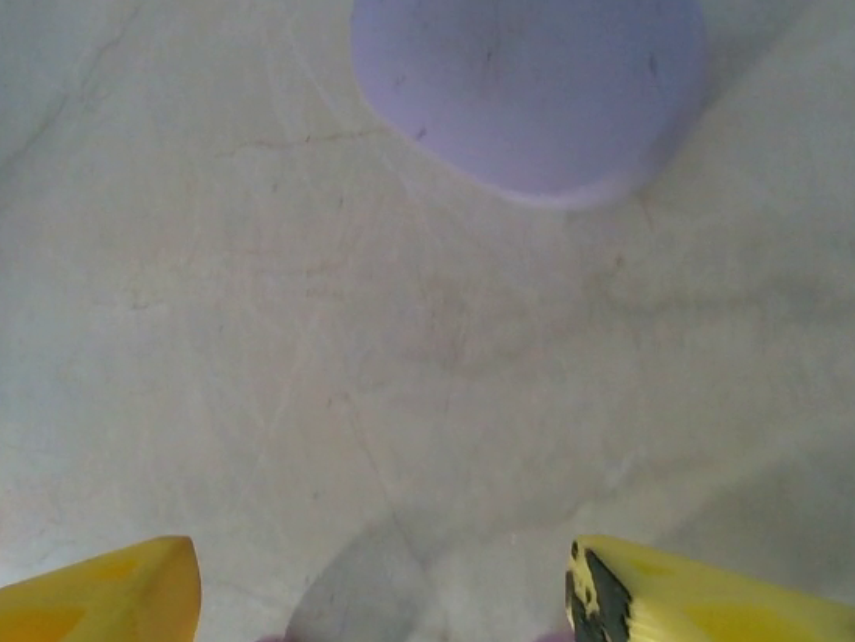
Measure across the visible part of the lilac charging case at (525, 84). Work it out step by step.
True span ≈ 5.4 cm
Opposite edges: (360, 84), (704, 84)
Apparent span = 704 − 360 = 344 px
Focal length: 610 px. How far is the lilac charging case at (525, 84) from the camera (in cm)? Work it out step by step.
Depth = focal length × true span ÷ apparent span = 610 × 5.4 ÷ 344 = 9.6 cm
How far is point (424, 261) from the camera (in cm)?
13.1
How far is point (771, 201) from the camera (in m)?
0.10
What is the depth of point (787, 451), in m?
0.10
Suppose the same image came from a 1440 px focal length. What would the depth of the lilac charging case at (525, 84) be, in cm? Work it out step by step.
Depth = focal length × true span ÷ apparent span = 1440 × 5.4 ÷ 344 = 22.6 cm
